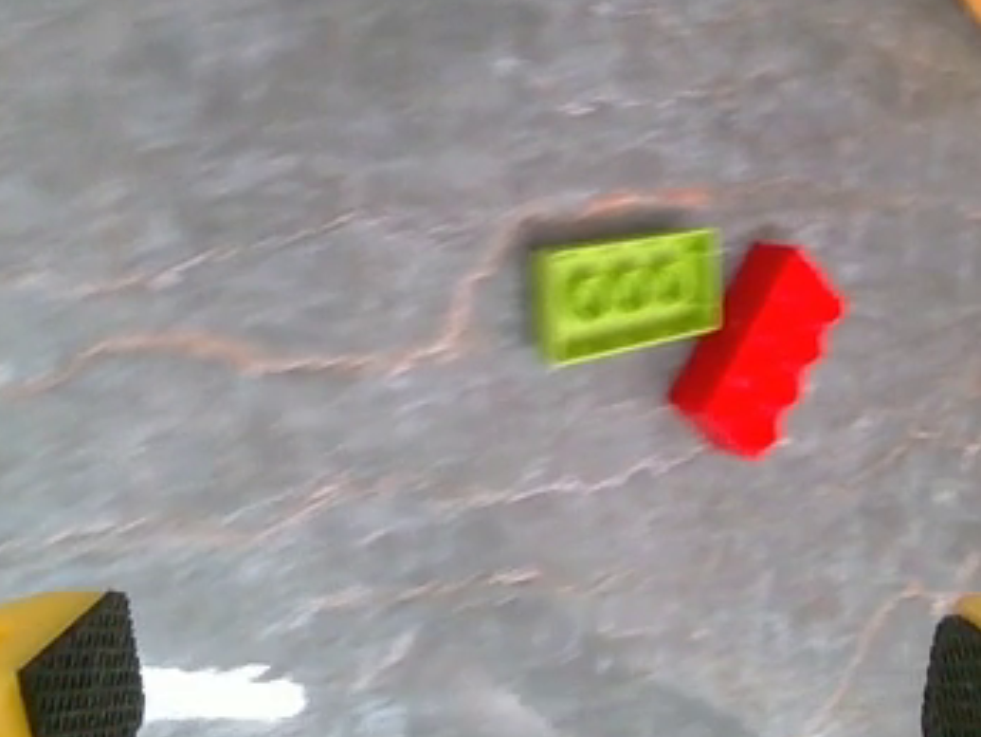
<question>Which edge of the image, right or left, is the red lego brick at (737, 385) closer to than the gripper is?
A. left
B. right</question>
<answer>B</answer>
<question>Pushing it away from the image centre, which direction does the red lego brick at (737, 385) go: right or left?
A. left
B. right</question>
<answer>B</answer>
